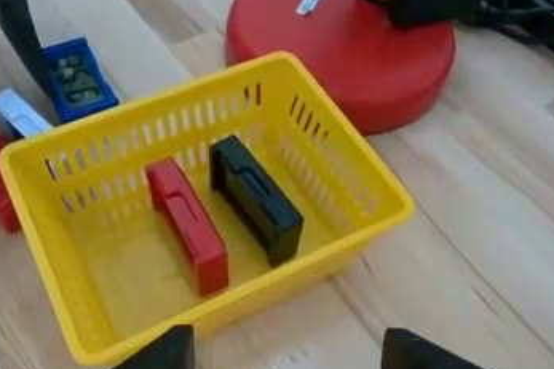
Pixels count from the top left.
(1) Where is the yellow basket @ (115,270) left-right relative to the gripper fingers, and how far? In mm, please.
Solution: left by 76
(2) How far should you strafe to line up with the red block @ (174,200)? In mm, please.
Solution: left by 43
(3) Let me know the depth of the yellow basket. In mm, please. Digits only.
Solution: 265
(4) how far ahead along the gripper direction is the red block @ (174,200)
In mm, please. Digits only.
Solution: 146
